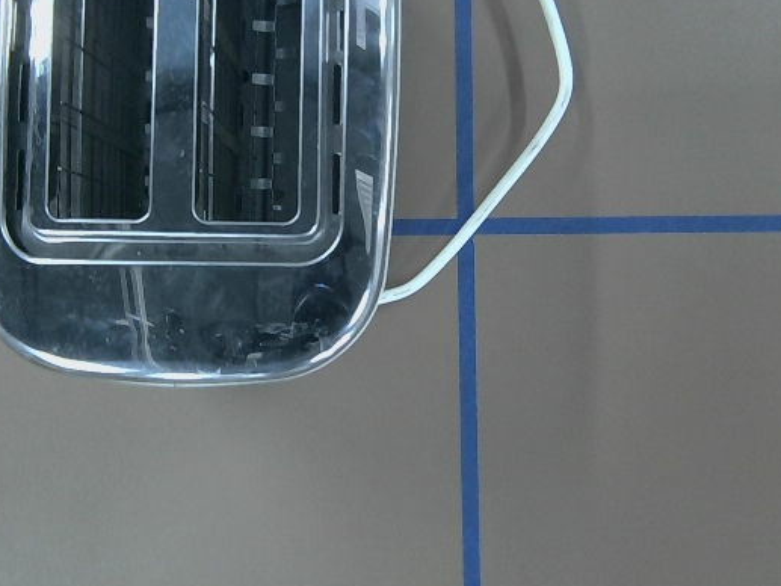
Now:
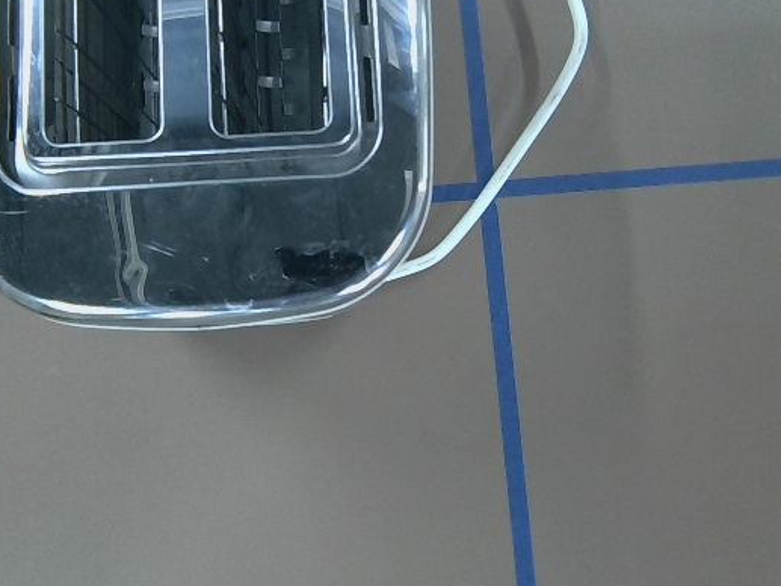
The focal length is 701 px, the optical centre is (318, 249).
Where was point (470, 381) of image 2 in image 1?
[435, 403]
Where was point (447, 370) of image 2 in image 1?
[415, 391]
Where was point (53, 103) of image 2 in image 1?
[57, 173]
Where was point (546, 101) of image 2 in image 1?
[525, 151]
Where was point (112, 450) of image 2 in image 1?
[106, 441]
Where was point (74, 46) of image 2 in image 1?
[79, 113]
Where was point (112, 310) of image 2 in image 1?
[98, 367]
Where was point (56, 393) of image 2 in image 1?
[58, 385]
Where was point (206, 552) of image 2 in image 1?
[185, 536]
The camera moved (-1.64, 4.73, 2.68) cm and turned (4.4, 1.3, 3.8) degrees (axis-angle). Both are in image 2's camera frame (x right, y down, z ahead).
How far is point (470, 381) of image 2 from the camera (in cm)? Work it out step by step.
Match in image 1: (435, 403)
Lens distortion: small
With the camera's turn undone = (435, 403) rotated by (-4.4, -1.3, -3.8) degrees = (433, 452)
Parallax in y = 452 − 381 = 71 px
Pixels from centre = 452 − 249 = 203 px
Depth = (focal length × move down − pixels from centre × move ahead) ÷ parallax = (701 × 4.73 − 203 × 2.68) ÷ 71 = (3315.73 − 544.04) ÷ 71 = 2771.69 ÷ 71 = 39.0 cm
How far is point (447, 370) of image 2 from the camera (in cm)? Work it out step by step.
Match in image 1: (415, 391)
Lens distortion: small
With the camera's turn undone = (415, 391) rotated by (-4.4, -1.3, -3.8) degrees = (412, 441)
Parallax in y = 441 − 370 = 71 px
Pixels from centre = 441 − 249 = 192 px
Depth = (focal length × move down − pixels from centre × move ahead) ÷ parallax = (701 × 4.73 − 192 × 2.68) ÷ 71 = (3315.73 − 514.56) ÷ 71 = 2801.17 ÷ 71 = 39.5 cm
